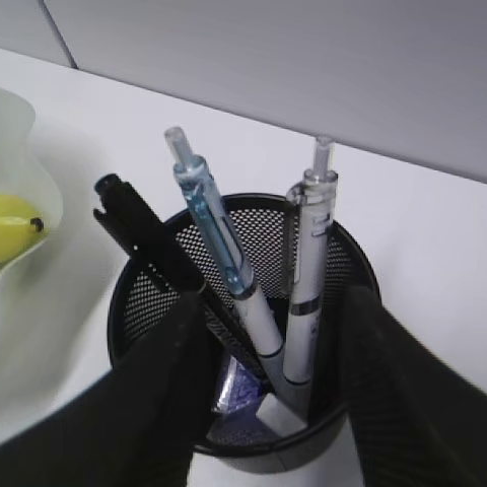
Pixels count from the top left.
axial distance tip to the pen at [193, 177]: 2.7 centimetres
planar end effector move to the pen at [193, 177]: left 2.1 centimetres / up 3.0 centimetres
